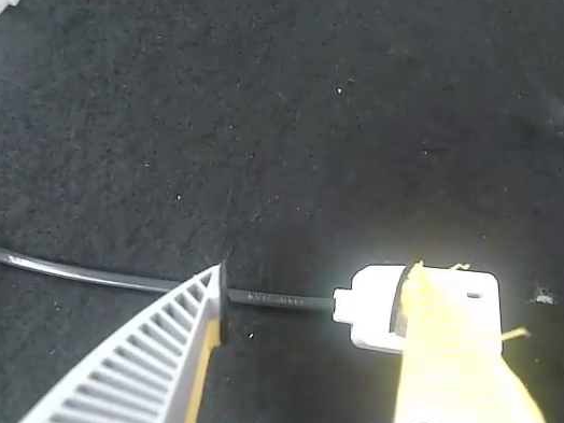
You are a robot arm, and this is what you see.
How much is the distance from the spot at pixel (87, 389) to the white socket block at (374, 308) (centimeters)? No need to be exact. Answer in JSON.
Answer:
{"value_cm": 10}
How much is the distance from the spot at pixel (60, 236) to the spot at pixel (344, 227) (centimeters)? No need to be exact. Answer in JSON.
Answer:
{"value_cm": 10}
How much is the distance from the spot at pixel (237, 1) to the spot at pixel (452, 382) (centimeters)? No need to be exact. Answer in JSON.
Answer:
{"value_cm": 19}
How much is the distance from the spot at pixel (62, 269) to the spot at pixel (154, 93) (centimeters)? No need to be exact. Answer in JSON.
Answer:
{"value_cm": 8}
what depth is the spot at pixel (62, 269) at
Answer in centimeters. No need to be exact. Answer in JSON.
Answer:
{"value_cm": 17}
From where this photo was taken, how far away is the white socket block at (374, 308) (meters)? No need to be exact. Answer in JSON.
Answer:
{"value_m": 0.16}
